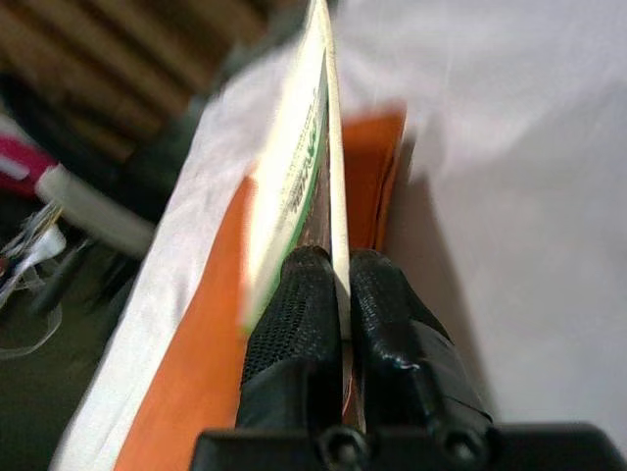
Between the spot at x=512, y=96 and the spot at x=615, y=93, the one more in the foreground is the spot at x=615, y=93.
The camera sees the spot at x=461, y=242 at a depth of 30.5 centimetres.
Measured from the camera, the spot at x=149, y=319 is 67.2 centimetres away.
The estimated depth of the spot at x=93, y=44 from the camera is 91.8 centimetres.
